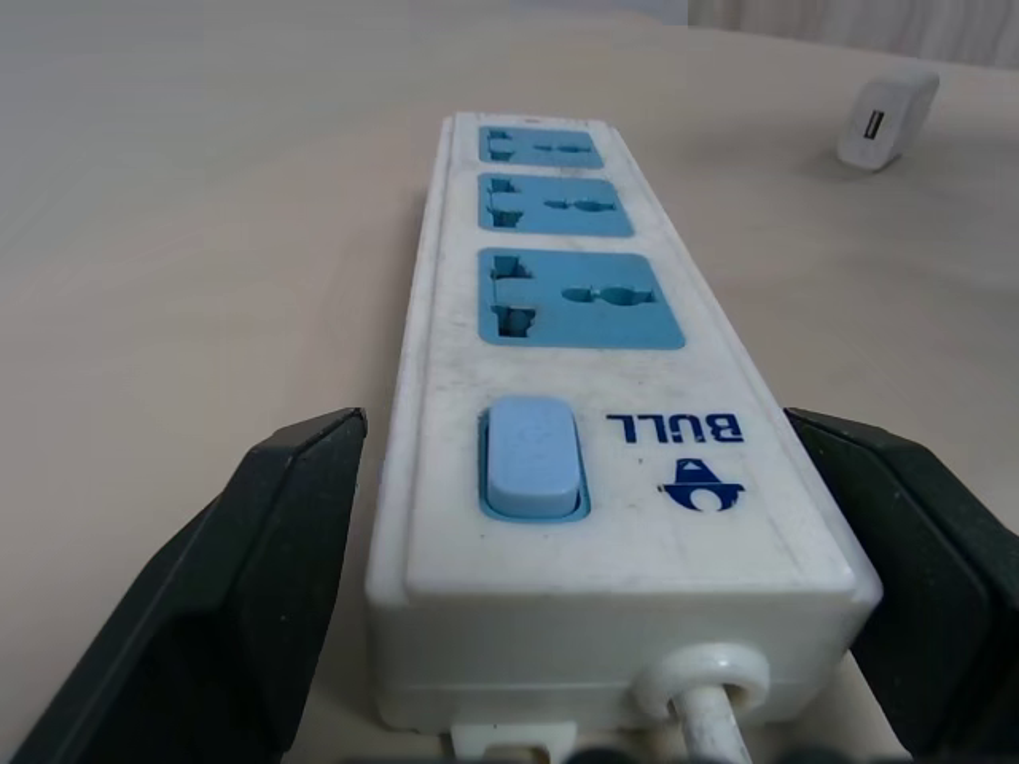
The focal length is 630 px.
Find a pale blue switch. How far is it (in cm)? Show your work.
Pixel: (530, 459)
Endpoints: (488, 458), (578, 458)
Span in the image = 578 - 488 = 90 px
True span ~ 1.1 cm
Distance from the camera = focal length * true span / span in the image = 630 * 1.1 / 90 = 7.7 cm
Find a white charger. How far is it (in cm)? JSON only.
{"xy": [886, 121], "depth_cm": 25.9}
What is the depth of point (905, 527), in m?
0.070
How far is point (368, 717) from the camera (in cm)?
8.7
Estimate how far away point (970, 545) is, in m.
0.063
